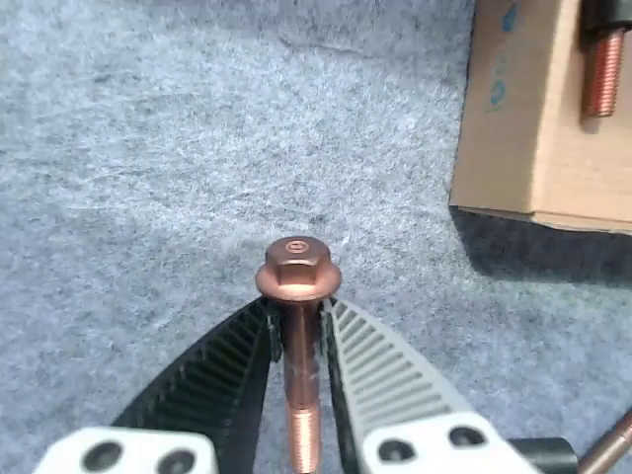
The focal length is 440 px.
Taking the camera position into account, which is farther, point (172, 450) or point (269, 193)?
point (269, 193)

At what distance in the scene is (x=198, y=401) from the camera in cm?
8.9

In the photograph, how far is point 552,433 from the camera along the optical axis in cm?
19.5

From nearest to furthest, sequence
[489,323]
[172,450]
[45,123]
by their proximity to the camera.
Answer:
[172,450], [45,123], [489,323]

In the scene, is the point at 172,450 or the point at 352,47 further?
the point at 352,47

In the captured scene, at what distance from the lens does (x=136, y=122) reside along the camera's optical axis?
0.513ft

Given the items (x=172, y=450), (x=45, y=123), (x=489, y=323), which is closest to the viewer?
(x=172, y=450)

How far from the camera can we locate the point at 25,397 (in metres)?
0.162

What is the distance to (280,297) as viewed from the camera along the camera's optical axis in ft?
0.392

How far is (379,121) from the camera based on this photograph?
6.60 inches

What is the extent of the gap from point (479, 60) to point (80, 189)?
14.9cm

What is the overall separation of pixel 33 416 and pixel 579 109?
0.237m

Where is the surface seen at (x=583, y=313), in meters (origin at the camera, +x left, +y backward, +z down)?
(-0.113, -0.190, 0.033)

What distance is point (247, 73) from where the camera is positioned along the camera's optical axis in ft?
0.522

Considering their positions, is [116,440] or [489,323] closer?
[116,440]

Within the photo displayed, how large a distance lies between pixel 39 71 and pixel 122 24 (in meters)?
0.032

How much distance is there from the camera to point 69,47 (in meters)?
0.151

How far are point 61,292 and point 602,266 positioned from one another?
0.701 feet

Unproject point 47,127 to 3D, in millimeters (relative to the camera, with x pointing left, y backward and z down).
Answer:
(92, -153, -37)

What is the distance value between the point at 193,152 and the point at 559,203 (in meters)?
0.144

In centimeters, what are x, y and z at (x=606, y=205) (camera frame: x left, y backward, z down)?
(-11.8, -18.2, -1.3)

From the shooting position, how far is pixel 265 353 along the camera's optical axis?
115 millimetres

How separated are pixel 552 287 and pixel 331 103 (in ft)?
0.389
